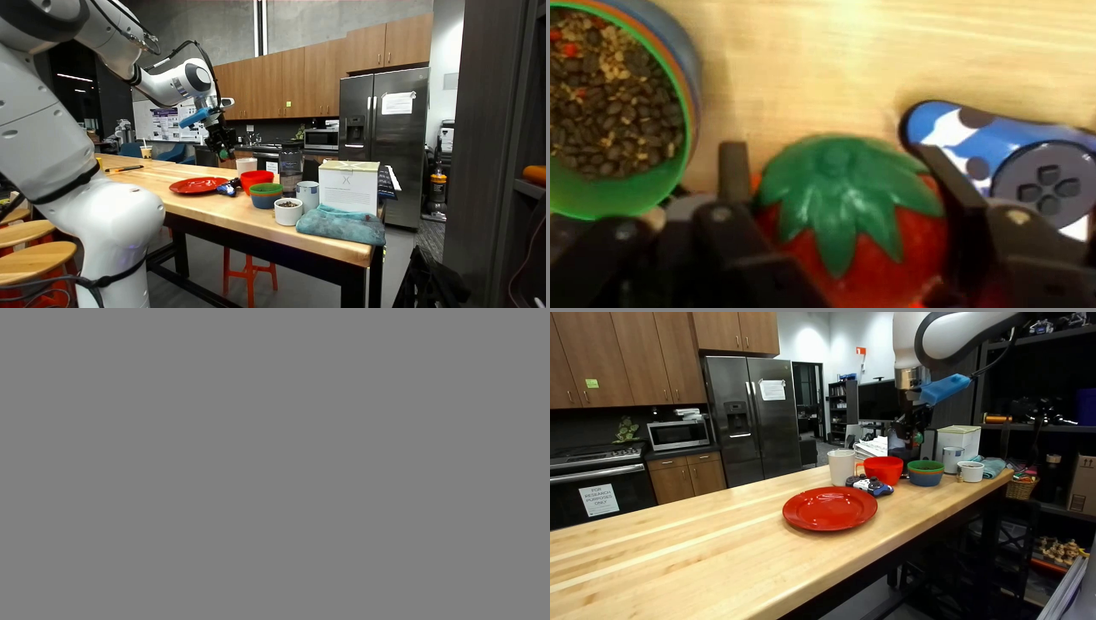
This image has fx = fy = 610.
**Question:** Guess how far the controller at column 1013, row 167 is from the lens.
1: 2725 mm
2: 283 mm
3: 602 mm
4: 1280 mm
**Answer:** 2

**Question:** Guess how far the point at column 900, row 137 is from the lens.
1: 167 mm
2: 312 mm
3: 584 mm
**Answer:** 2

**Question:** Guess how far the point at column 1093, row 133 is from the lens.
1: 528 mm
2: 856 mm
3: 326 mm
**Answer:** 3

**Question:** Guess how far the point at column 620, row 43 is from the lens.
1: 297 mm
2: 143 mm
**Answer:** 1

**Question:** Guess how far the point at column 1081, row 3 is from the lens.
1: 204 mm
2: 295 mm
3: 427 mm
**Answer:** 2

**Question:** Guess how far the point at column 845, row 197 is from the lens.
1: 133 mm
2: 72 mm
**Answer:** 1

